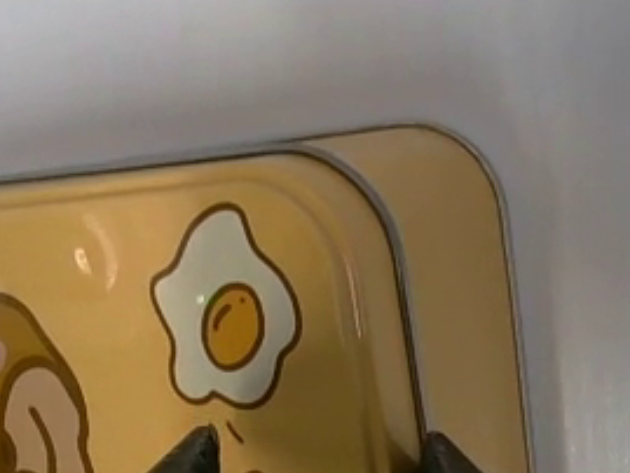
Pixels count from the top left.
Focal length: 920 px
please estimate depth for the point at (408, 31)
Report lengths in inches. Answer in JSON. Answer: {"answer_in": 7.4}
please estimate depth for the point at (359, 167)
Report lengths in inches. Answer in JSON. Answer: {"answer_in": 5.8}
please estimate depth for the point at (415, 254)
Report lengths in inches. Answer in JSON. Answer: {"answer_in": 5.7}
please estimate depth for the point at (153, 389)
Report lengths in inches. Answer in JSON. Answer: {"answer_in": 6.3}
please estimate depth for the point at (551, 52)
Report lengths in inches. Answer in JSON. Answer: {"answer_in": 6.9}
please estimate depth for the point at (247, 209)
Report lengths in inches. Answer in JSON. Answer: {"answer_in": 5.6}
